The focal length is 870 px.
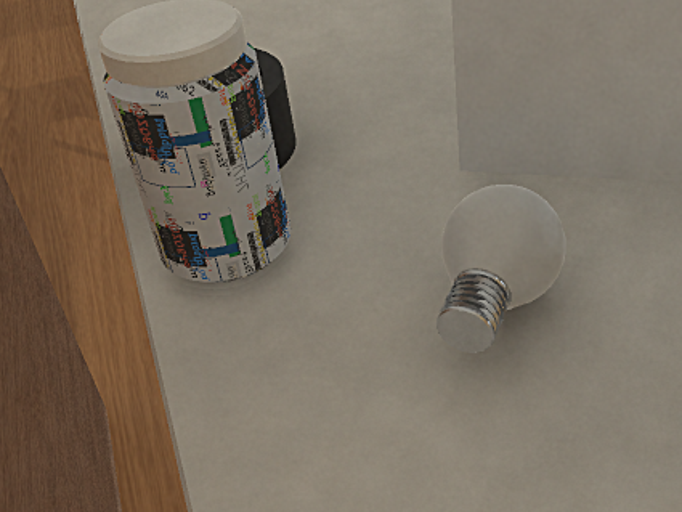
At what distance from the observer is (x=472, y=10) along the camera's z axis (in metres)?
0.44

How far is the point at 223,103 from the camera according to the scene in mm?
388

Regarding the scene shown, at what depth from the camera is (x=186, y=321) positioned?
16.89 inches

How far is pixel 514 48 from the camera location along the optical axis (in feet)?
1.47

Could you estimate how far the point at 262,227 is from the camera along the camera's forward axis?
17.09 inches

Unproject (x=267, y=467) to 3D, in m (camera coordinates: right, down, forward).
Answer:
(-0.030, 0.085, 0.352)

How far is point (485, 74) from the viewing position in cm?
46.1

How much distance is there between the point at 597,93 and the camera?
1.475 ft

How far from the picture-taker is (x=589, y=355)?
37.7cm

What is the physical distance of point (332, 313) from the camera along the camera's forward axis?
0.42 meters
